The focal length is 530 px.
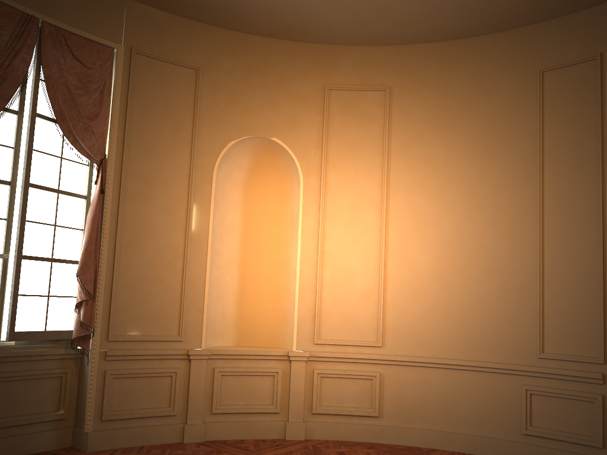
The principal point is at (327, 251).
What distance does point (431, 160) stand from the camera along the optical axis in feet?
18.3

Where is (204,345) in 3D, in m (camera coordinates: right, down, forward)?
(-1.25, 0.96, 5.36)

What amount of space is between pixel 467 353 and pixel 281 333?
6.47 ft

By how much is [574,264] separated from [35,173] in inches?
191

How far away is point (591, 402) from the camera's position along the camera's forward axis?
459 cm

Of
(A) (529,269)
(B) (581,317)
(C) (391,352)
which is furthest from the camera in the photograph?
(C) (391,352)

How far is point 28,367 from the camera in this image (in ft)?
14.9

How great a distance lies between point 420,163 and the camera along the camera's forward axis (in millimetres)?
5595

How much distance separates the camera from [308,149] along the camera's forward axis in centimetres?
571

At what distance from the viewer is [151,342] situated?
5033 millimetres

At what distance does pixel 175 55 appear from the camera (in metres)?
5.34

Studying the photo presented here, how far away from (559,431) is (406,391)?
4.75 ft

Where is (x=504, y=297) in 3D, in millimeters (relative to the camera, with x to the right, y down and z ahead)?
(1727, 443, 5129)

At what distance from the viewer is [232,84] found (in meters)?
5.58

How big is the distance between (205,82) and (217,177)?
0.98 metres

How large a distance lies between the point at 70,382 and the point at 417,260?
355cm

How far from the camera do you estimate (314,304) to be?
555 cm

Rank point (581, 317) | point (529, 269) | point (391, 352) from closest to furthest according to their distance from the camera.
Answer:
point (581, 317) < point (529, 269) < point (391, 352)

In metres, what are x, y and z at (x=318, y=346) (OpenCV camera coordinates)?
(-0.10, 1.00, 5.51)

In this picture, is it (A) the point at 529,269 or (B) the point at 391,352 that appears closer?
(A) the point at 529,269

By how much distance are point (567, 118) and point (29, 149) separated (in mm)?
4855

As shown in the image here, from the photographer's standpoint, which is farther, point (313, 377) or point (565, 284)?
point (313, 377)

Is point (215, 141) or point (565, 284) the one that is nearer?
point (565, 284)
